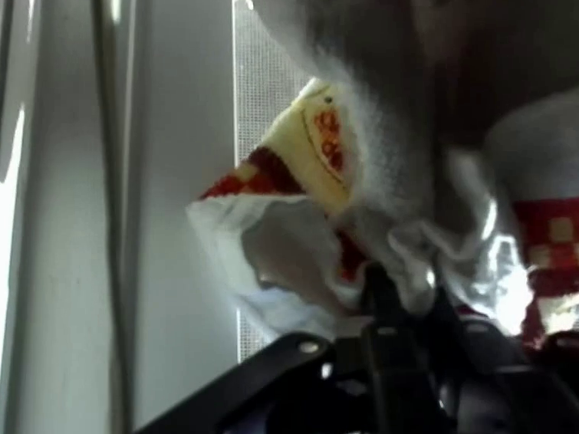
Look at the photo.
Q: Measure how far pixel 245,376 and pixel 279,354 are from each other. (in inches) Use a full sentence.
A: The distance separating pixel 245,376 and pixel 279,354 is roughly 0.4 in.
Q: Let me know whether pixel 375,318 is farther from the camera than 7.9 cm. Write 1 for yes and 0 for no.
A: 1
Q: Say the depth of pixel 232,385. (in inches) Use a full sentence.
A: From the viewpoint of this photo, pixel 232,385 is 4.2 in away.
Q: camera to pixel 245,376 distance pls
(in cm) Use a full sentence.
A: From the lens, pixel 245,376 is about 10.9 cm away.
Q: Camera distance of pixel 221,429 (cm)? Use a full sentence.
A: The camera is separated from pixel 221,429 by 9.4 cm.
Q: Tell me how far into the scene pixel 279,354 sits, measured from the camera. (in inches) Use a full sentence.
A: Seen from the camera, pixel 279,354 lies at a depth of 4.6 in.
